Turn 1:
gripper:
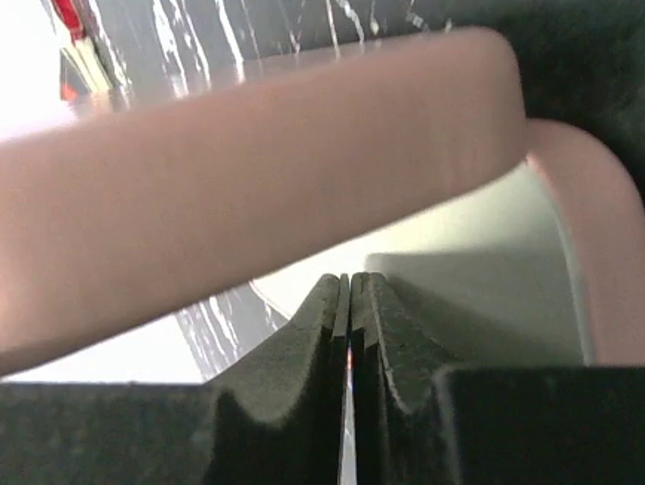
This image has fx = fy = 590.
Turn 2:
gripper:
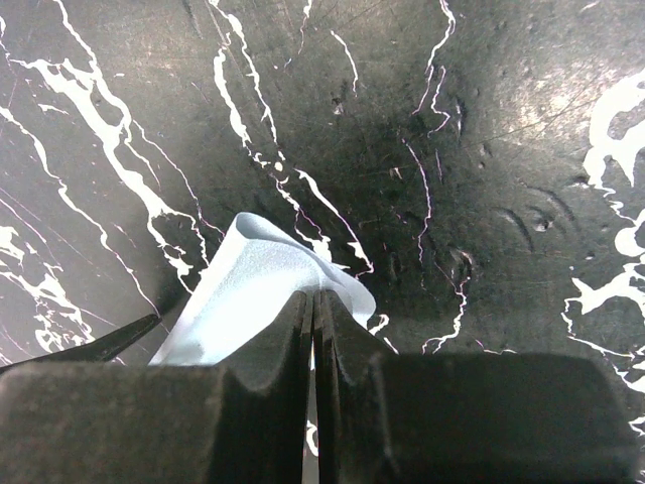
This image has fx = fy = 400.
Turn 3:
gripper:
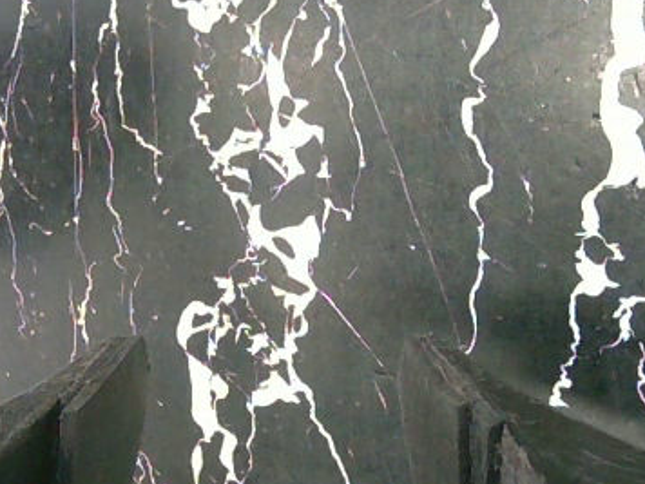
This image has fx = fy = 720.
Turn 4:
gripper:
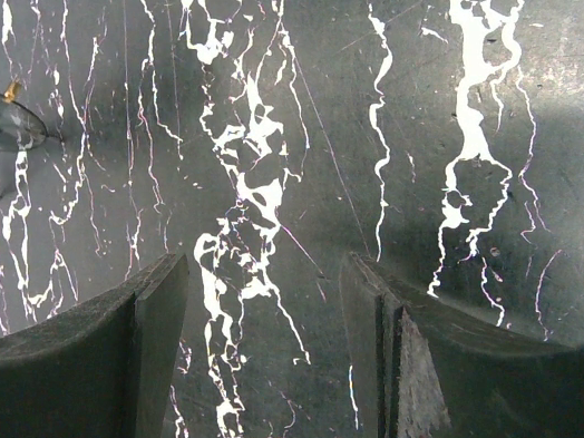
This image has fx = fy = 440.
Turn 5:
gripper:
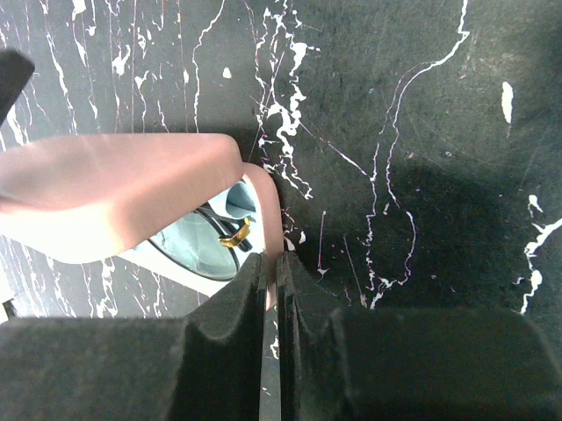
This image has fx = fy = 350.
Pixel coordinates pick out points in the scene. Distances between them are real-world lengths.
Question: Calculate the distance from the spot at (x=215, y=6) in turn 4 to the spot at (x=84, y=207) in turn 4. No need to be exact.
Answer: 168 millimetres

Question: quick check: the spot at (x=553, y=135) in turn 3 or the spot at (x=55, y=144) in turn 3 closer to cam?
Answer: the spot at (x=553, y=135) in turn 3

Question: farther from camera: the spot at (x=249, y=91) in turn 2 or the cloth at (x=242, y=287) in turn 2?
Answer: the cloth at (x=242, y=287) in turn 2

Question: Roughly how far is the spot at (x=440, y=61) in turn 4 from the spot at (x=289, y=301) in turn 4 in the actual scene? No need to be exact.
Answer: 133 millimetres

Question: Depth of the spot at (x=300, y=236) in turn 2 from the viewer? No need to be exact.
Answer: 141 millimetres

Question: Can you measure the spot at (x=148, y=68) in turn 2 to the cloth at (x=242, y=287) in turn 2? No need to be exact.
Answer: 85 millimetres

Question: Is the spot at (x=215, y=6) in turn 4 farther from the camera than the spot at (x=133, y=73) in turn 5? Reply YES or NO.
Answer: YES

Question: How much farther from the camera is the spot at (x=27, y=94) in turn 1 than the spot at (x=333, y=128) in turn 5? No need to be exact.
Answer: 478 millimetres

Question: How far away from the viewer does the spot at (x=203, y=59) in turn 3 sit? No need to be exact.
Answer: 237 millimetres

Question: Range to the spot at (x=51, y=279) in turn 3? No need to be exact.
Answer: 290 millimetres

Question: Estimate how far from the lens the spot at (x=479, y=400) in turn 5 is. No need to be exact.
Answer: 26 millimetres

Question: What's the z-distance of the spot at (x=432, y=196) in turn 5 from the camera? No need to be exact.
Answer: 109 millimetres

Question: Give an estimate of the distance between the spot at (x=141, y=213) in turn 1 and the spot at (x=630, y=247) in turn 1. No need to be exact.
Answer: 61 millimetres

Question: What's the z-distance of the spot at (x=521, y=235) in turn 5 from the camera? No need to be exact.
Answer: 97 millimetres

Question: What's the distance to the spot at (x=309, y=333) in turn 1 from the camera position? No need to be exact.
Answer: 100 millimetres

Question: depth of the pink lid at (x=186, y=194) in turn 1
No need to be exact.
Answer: 65 millimetres

